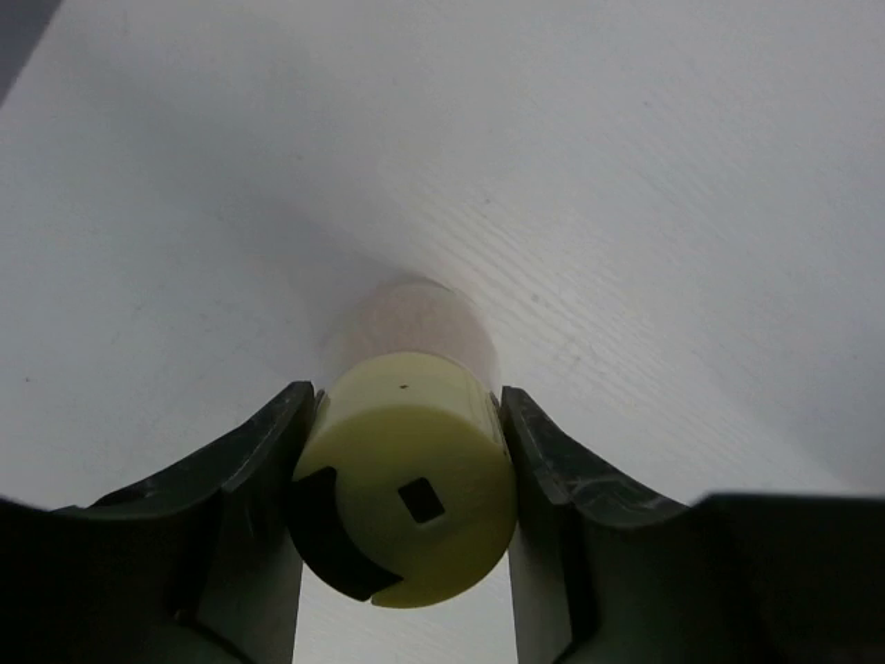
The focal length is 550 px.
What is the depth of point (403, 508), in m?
0.099
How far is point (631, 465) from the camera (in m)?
0.234
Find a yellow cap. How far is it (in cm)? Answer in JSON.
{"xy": [407, 429], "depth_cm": 9.7}
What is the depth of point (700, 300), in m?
0.220
